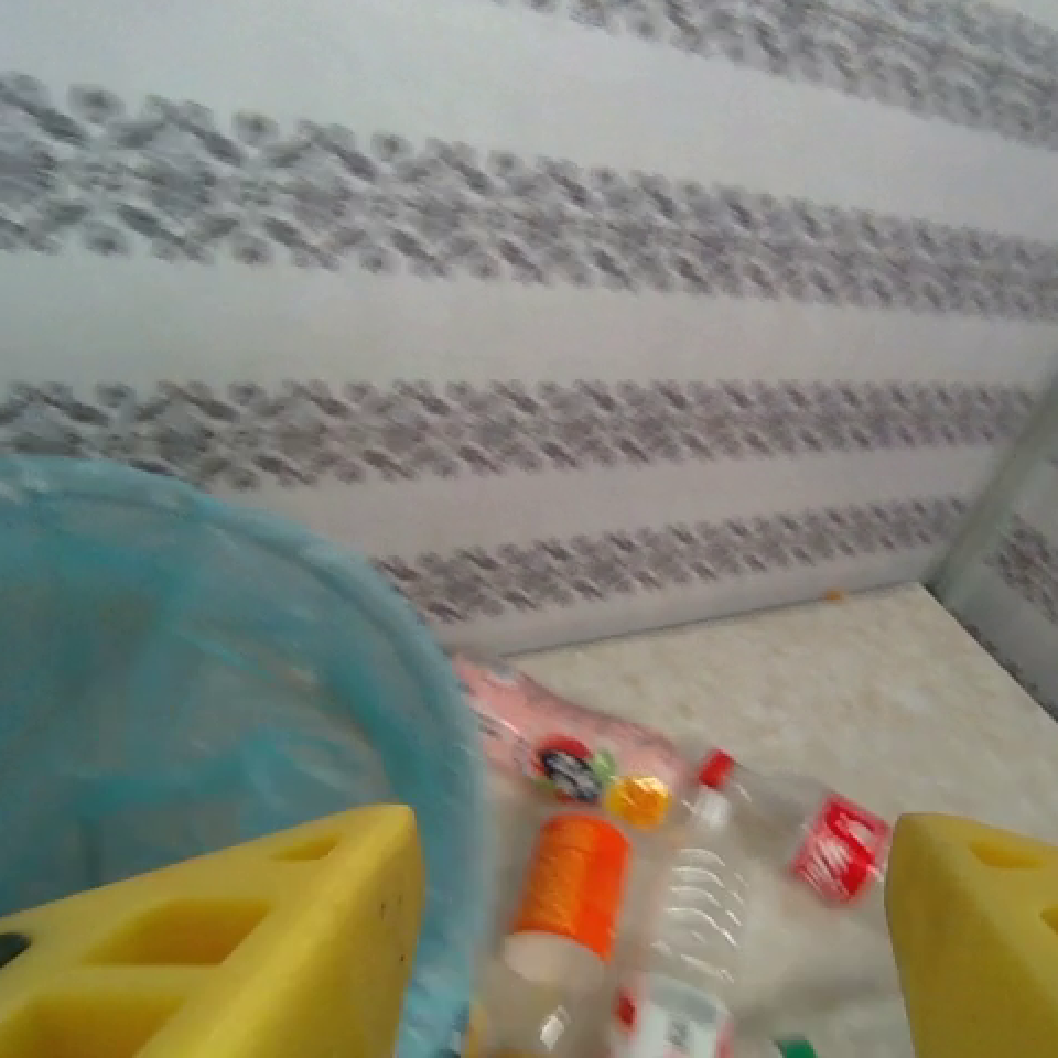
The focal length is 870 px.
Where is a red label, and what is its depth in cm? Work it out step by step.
Pixel: (847, 838)
Edges: (820, 894), (867, 809)
Apparent span = sqrt((867 - 820)**2 + (894 - 809)**2) = 97 px
Real span ~ 6.3 cm
Distance = focal length * real span / apparent span = 870 * 6.3 / 97 = 56.5 cm
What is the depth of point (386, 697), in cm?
26.2
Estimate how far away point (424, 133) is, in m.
0.414
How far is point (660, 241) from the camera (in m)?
0.522
